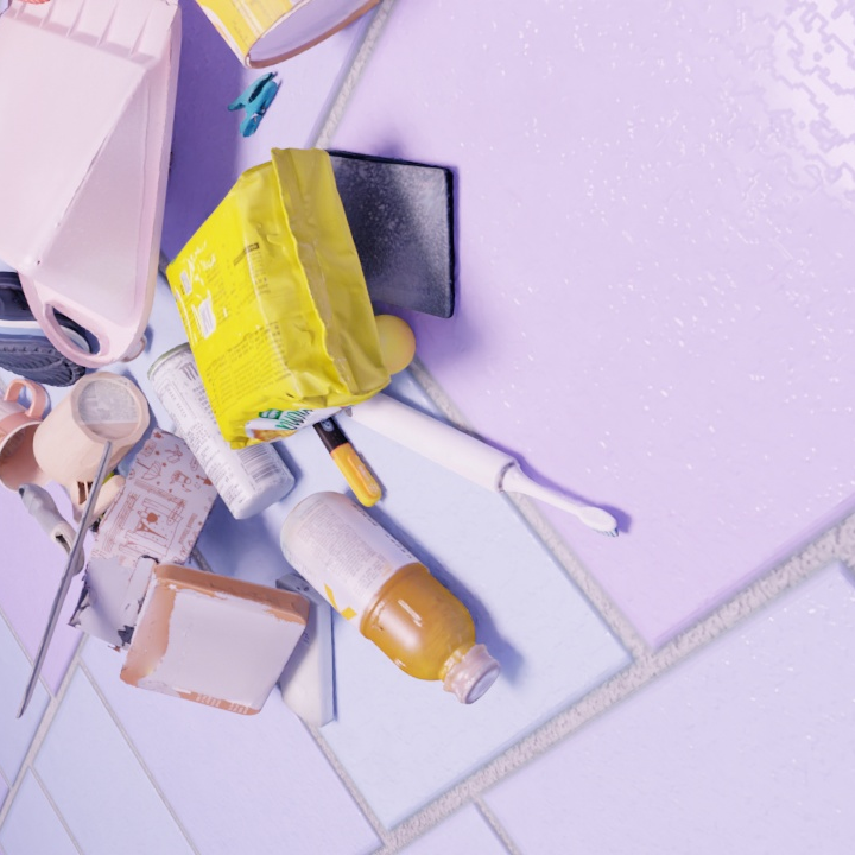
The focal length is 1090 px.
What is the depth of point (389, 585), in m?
0.76
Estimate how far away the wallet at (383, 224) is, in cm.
71.0
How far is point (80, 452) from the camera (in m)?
1.00
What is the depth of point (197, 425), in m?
0.87
